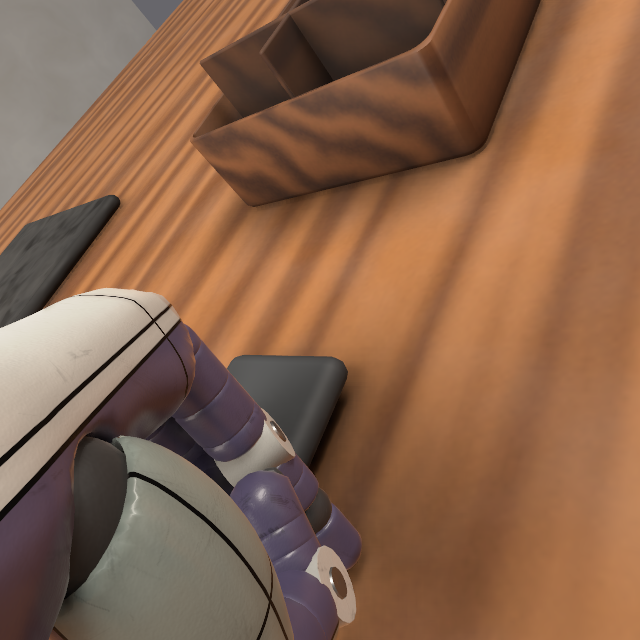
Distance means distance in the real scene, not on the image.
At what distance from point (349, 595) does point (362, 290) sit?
13.7cm

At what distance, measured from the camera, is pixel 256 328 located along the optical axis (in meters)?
0.275

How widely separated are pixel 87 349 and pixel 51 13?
15.854 feet

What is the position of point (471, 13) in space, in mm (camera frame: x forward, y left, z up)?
(248, -64, 130)

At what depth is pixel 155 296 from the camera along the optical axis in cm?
12.5

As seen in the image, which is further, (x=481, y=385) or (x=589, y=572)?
(x=481, y=385)

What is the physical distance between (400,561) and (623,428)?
68 millimetres

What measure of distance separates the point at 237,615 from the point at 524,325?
0.135 metres

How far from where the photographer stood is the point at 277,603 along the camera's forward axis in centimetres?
9.1

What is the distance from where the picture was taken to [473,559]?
0.150m

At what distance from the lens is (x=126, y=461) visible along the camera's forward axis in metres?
0.081

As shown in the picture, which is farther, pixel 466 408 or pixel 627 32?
pixel 627 32

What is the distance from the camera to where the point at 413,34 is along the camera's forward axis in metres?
0.263

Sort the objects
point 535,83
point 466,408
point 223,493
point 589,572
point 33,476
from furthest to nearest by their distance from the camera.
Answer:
point 535,83, point 466,408, point 589,572, point 223,493, point 33,476

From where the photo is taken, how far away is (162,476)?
82 mm

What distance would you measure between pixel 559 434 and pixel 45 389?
13.0 cm

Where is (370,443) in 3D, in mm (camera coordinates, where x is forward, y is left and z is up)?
(193, -17, -41)

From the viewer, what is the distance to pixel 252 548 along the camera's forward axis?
0.089 metres

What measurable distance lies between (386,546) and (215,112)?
269 millimetres

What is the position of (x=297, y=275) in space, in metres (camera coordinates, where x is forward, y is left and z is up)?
(0.283, 0.011, 0.021)

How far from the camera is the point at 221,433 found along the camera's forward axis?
0.453 ft

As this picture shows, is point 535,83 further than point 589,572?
Yes

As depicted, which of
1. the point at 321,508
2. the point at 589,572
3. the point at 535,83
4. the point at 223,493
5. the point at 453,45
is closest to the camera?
the point at 223,493
